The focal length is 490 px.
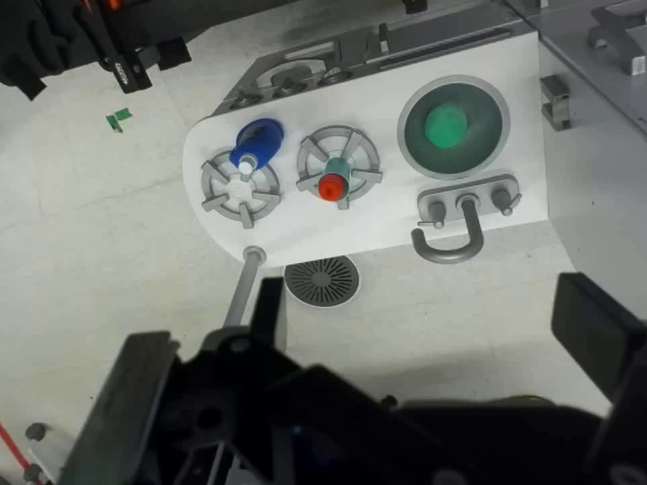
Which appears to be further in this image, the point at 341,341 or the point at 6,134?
the point at 341,341

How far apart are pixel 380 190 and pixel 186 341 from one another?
46.11 inches

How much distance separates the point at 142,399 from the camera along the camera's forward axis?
0.313ft

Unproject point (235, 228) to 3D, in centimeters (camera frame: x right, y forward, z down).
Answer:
(-15.5, 87.9, -2.5)

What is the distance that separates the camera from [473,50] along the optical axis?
2.184 ft

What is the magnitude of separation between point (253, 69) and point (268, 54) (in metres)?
0.184

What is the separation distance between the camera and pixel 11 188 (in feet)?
4.708

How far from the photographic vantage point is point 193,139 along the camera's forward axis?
79.4 centimetres

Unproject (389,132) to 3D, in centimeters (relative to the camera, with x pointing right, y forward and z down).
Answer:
(10.0, 74.4, -16.6)

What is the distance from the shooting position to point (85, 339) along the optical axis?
1771 mm

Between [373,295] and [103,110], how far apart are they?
898 millimetres

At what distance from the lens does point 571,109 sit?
0.557m

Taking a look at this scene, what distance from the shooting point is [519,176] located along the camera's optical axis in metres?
0.760

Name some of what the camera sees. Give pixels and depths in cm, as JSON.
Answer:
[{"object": "blue bottle", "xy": [260, 141], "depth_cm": 70.2}]

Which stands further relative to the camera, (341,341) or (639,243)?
(341,341)

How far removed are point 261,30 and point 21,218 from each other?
3.086 ft

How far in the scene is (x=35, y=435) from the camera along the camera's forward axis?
82.98 inches

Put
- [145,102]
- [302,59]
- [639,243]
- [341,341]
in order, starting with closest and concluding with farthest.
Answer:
[639,243]
[302,59]
[145,102]
[341,341]
